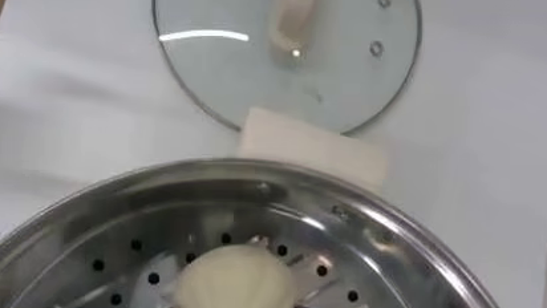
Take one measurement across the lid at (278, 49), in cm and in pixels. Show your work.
True span ≈ 26.5 cm
Edge pixels: (163, 49), (417, 49)
Apparent span = 417 - 163 = 254 px
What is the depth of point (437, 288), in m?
0.215
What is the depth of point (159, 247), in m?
0.260
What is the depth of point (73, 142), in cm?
41.6
